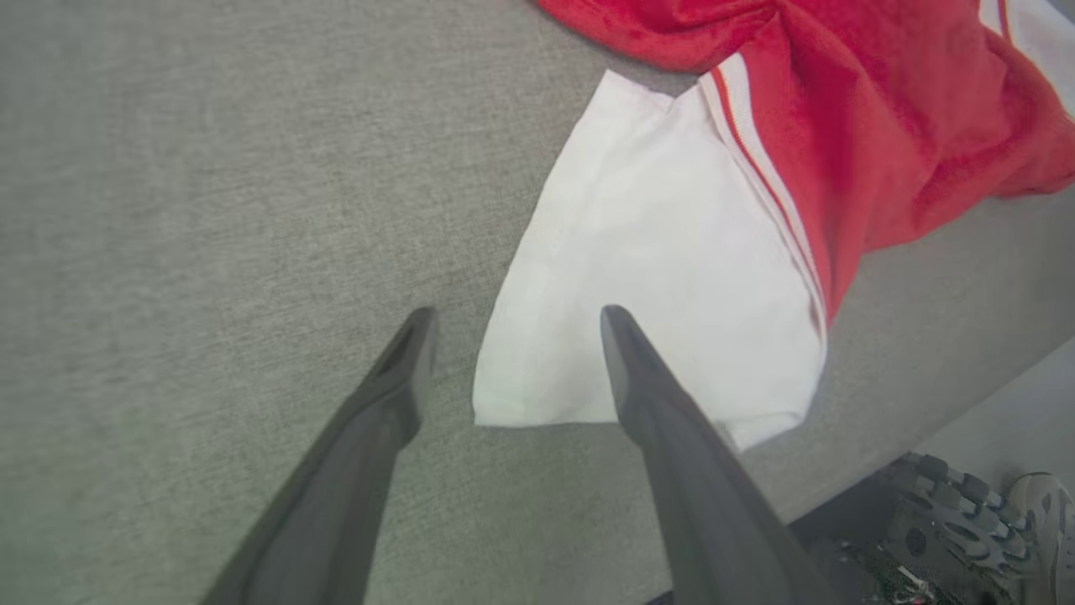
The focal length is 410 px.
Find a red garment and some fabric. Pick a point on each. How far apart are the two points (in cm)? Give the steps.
Red garment: at (901, 112), depth ≈ 14.2 cm
Fabric: at (655, 238), depth ≈ 14.8 cm
Offset across the image ≈ 10.0 cm
Depth offset = 14.8 - 14.2 = 0.6 cm
Total distance = sqrt(offset across the image^2 + depth offset^2) = sqrt(10.0^2 + 0.6^2) = 10.0 cm
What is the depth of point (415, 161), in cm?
14.4
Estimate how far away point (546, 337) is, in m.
0.14
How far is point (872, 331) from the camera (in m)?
0.18
